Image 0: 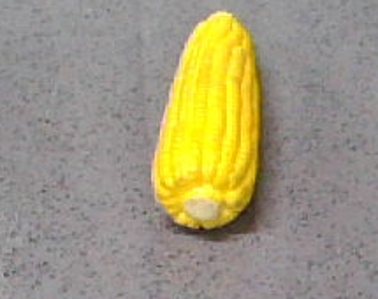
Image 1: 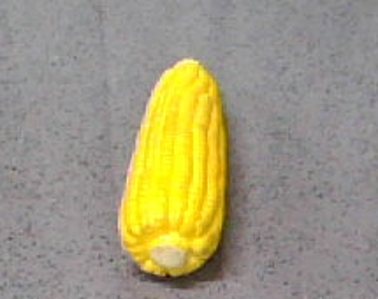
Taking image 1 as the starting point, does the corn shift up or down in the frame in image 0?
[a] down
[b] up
[b]
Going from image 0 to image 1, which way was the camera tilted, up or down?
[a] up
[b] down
[a]
